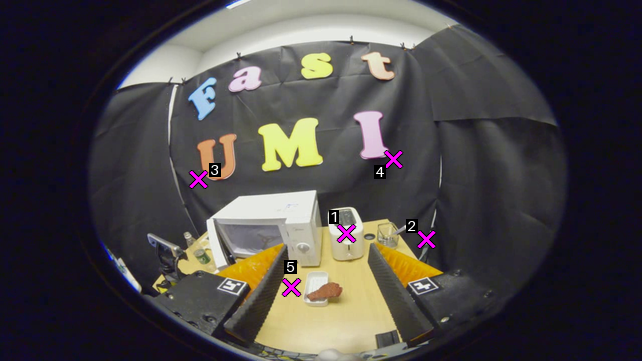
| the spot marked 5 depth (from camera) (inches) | 17.0 |
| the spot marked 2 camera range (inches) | 37.5 |
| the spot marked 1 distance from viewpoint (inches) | 20.4 |
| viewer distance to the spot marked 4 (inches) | 33.3 |
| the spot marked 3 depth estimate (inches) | 35.1 |
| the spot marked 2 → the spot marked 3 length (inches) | 68.1 |
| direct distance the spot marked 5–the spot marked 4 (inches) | 33.8 |
